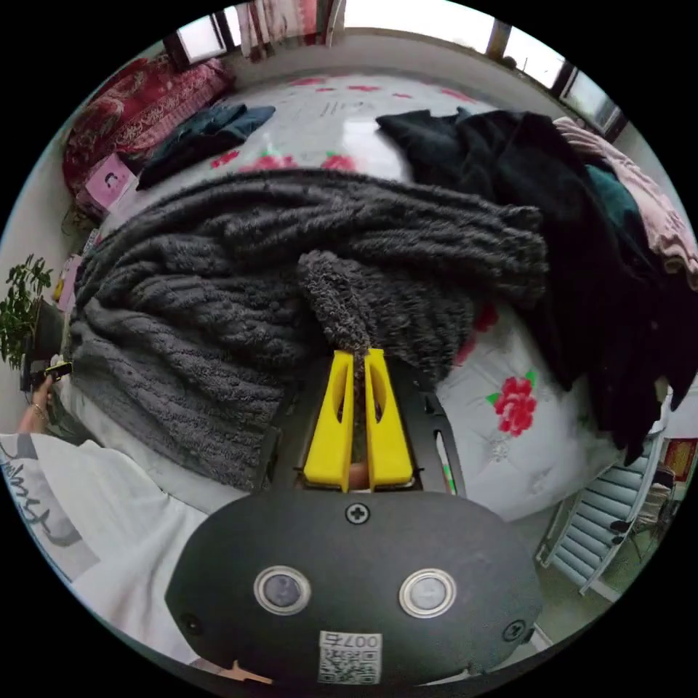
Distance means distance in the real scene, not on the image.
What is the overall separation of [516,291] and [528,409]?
0.607 feet

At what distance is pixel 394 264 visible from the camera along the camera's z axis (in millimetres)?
226

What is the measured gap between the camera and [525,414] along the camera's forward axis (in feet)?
0.815

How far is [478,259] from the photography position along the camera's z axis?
20.0cm

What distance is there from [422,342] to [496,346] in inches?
5.58

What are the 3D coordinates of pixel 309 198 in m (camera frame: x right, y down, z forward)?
(-0.066, -0.241, 0.252)

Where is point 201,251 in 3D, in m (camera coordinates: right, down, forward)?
(-0.244, -0.170, 0.252)

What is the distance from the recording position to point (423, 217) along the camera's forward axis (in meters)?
0.215

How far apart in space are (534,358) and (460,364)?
15.0 cm

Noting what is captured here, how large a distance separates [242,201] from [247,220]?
6.2 centimetres

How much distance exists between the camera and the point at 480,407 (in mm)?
250

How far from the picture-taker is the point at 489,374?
25.6 cm

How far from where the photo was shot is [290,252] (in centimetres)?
24.7

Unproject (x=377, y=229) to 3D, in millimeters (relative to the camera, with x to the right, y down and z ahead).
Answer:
(31, -159, 225)

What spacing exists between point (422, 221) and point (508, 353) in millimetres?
227

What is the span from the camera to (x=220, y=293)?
0.244m

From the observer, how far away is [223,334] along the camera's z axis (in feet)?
0.771

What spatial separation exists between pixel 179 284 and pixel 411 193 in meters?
0.391
